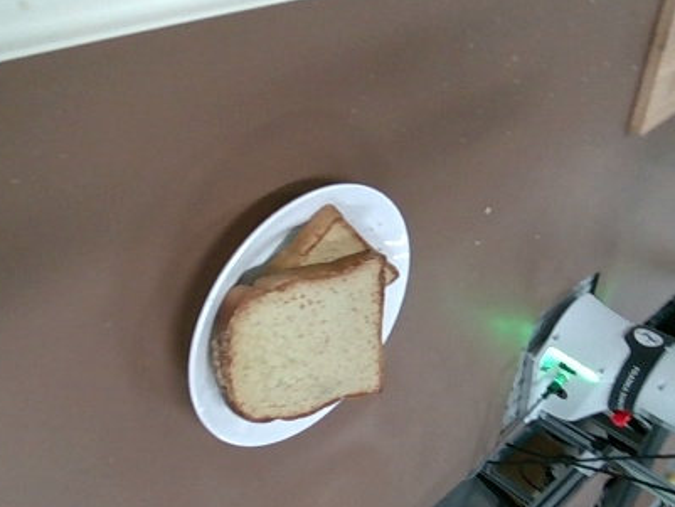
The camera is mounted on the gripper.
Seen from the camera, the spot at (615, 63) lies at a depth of 0.783 m.
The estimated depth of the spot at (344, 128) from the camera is 0.494 m.
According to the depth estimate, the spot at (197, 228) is 0.425 m from the camera.
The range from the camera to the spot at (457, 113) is 0.594 m.
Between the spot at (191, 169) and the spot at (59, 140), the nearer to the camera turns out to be the spot at (59, 140).
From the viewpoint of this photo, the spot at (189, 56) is 0.373 m away.
